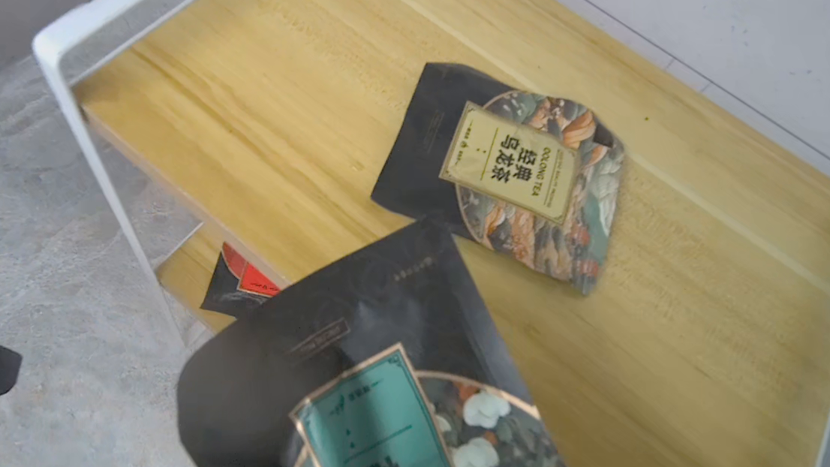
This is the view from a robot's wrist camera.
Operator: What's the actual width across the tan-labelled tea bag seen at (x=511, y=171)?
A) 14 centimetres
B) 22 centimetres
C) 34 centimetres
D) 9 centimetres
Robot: D
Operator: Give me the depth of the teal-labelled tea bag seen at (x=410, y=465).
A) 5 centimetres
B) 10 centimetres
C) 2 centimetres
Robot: B
